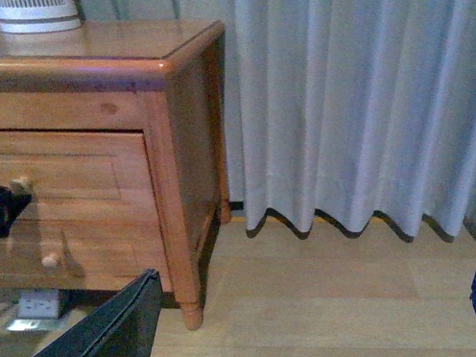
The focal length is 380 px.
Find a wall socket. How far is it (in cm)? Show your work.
Location: (36, 303)
Endpoints: (18, 303), (63, 303)
Size in the image = 63 - 18 = 45 px
Physical size ≈ 8.4 cm
Depth = focal length · physical size / size in the image = 380 · 8.4 / 45 = 70.9 cm
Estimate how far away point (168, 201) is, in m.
0.55
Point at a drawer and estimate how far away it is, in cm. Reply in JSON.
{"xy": [87, 177], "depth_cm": 52.9}
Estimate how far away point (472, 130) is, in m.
0.81
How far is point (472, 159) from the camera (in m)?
0.84
